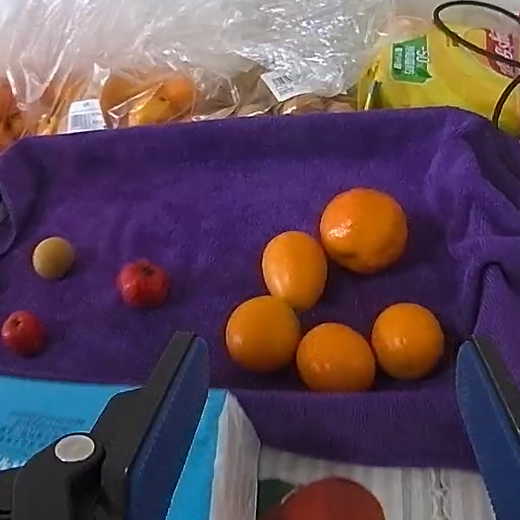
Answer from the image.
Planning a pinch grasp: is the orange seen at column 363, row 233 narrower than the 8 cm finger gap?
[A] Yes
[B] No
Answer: A
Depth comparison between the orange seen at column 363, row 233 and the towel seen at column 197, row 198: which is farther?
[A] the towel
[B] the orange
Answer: A
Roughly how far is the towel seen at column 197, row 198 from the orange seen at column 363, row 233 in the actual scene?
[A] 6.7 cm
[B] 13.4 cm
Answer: B
